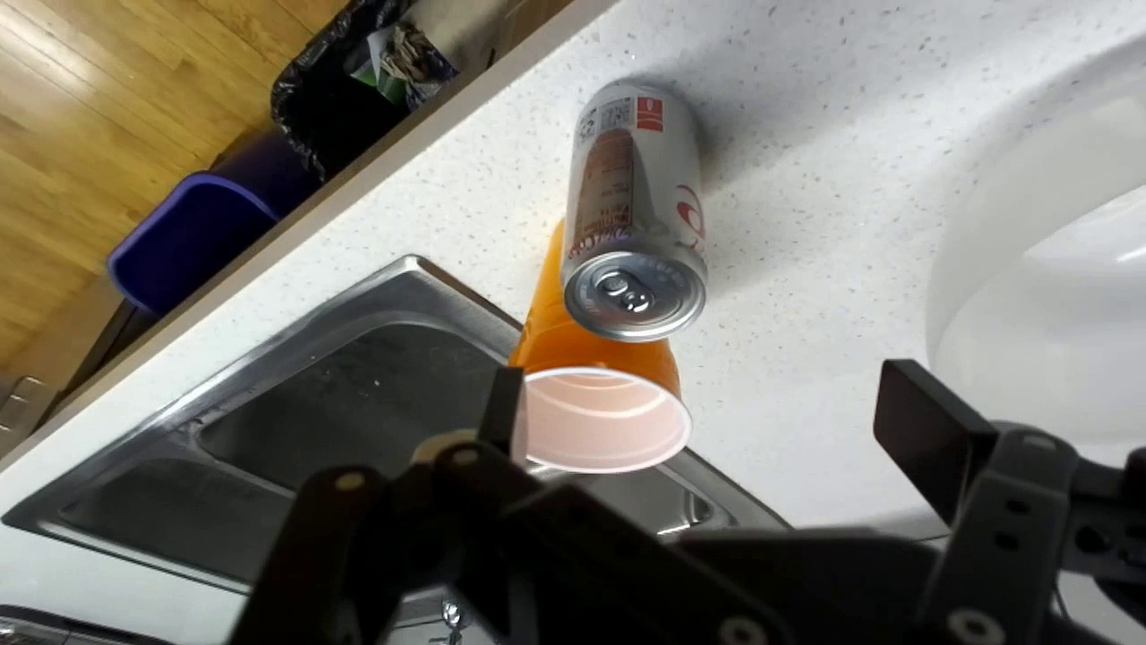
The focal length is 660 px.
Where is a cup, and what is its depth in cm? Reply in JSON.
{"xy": [606, 413], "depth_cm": 33.6}
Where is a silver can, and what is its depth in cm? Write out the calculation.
Position in the image: (634, 271)
Edge pixels: (568, 208), (703, 219)
Span in pixels = sqrt((703 - 568)**2 + (219 - 208)**2) = 135 px
Real span ~ 5.3 cm
Depth = focal length * real span / span in pixels = 660 * 5.3 / 135 = 25.9 cm
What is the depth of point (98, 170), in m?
1.663
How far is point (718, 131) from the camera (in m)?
0.315
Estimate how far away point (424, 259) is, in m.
0.403
